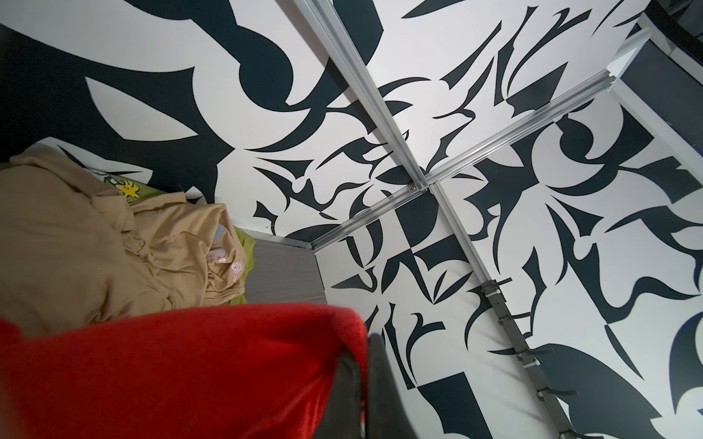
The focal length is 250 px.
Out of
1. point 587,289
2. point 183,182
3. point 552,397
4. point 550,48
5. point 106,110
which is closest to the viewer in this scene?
point 106,110

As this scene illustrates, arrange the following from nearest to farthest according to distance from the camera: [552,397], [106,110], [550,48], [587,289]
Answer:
[106,110]
[550,48]
[552,397]
[587,289]

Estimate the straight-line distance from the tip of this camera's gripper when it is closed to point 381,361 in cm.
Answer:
1.9

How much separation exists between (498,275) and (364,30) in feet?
2.007

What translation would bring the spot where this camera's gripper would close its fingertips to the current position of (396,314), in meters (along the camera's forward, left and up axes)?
(0.634, -0.110, -0.237)

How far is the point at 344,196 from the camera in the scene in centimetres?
69.1

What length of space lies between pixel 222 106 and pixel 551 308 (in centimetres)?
77.7

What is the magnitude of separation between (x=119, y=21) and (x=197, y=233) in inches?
10.07

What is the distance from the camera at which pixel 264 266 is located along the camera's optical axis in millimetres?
599

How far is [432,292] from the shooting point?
0.700 m

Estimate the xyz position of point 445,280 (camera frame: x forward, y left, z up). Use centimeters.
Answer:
(69.2, -24.3, -18.4)

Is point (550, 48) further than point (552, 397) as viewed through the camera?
No

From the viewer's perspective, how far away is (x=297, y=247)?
75.9cm

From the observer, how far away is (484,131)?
25.95 inches

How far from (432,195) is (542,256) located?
311 millimetres

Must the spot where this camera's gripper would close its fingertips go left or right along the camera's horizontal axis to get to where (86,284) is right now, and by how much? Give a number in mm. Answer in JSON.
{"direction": "left", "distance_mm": 243}

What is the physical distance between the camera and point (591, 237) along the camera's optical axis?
0.583 metres

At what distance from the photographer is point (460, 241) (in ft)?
2.221

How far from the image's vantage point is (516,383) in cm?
58.1

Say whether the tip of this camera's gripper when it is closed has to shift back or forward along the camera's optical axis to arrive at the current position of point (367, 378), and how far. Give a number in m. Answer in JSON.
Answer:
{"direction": "back", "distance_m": 0.022}

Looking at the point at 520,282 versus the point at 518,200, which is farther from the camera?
the point at 518,200

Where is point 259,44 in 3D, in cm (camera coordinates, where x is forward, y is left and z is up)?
(29.5, 12.0, 18.6)

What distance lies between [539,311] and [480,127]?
1.467 feet

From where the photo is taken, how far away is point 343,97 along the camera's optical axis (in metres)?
0.405

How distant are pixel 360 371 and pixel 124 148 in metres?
0.433

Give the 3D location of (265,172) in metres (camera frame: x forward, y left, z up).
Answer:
(0.484, 0.185, 0.071)

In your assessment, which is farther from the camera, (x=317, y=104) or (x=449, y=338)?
(x=449, y=338)
